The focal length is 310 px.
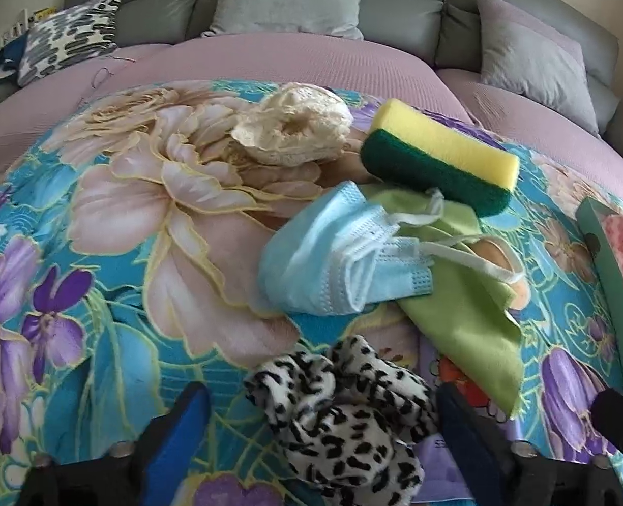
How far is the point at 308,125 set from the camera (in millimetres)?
230

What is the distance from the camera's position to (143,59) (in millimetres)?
532

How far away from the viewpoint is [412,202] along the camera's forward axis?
18.8cm

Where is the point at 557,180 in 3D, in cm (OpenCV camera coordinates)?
(31.0, -10.8, 30.3)

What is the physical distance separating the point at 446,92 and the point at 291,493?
2.001 ft

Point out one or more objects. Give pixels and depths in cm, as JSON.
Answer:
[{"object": "black-and-white leopard-print scrunchie", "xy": [347, 425], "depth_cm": 9.0}, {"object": "green cloth", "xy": [464, 308], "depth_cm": 14.1}, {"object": "floral blanket", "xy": [118, 308], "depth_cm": 14.5}, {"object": "cream puff", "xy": [296, 125], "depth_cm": 23.8}, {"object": "yellow-green sponge", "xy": [443, 160], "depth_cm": 16.0}, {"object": "blue face mask", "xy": [336, 262], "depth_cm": 13.4}]

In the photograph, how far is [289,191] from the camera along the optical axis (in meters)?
0.212

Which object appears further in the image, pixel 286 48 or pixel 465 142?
pixel 286 48

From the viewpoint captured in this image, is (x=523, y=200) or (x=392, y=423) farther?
(x=523, y=200)

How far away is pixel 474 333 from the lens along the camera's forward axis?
128 mm

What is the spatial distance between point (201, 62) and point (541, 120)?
2.221 feet

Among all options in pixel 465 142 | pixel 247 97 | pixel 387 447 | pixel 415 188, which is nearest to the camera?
pixel 387 447

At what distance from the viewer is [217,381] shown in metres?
0.128

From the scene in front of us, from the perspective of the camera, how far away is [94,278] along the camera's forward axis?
0.154 metres

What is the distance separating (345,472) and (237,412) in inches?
2.28

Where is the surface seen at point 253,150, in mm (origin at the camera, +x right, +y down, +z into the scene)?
(-43, -77, 222)

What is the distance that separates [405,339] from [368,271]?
0.042 m

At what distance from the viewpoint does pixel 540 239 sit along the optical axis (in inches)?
8.55
